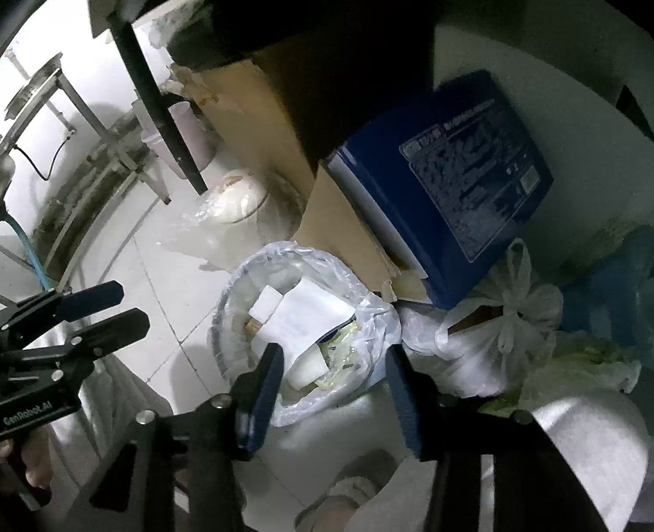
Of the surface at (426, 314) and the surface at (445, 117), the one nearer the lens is the surface at (445, 117).
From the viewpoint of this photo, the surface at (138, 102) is 0.872m away.
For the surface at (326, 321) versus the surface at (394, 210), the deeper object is the surface at (326, 321).
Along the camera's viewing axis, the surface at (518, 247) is 0.315m out.
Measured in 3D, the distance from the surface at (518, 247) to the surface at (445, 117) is 0.220m.
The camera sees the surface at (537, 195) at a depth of 0.251m.
